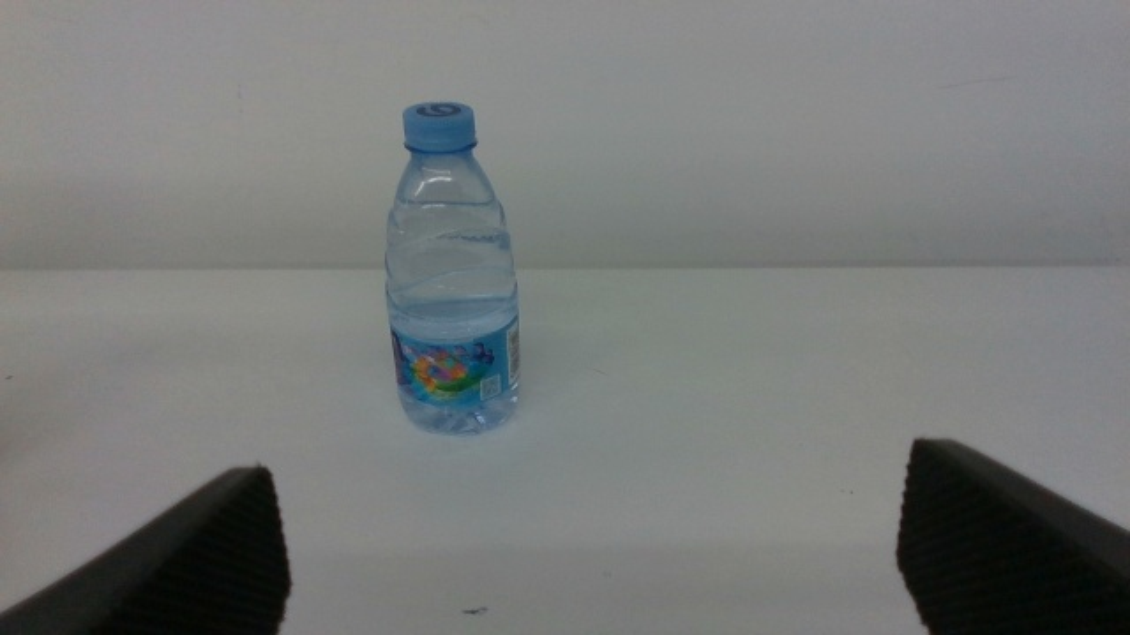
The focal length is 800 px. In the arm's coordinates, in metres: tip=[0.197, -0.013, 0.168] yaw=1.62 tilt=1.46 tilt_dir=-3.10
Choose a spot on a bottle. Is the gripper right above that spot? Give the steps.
Bottle: at (449, 258)
Where the gripper would land: below the picture
Error right in the picture ≈ -0.056 m
Error up in the picture ≈ 0.244 m
Picture right, in the arm's axes = (cos(yaw), sin(yaw)) = (cos(1.62), sin(1.62)) = (-0.049, 0.999)
Picture up, in the arm's axes = (-sin(yaw), cos(yaw)) = (-0.999, -0.049)
Move = error right · picture right + error up · picture up = -0.056 · (-0.049, 0.999) + 0.244 · (-0.999, -0.049) = (-0.241, -0.068) m
Goal = tip + move = (0.197, -0.013) + (-0.241, -0.068) = (-0.044, -0.081) m
Length of the move = √((-0.241)² + (-0.068)²) = 0.250 m
Lined up (within 0.02 m)? 0.250 ≥ 0.02, so no
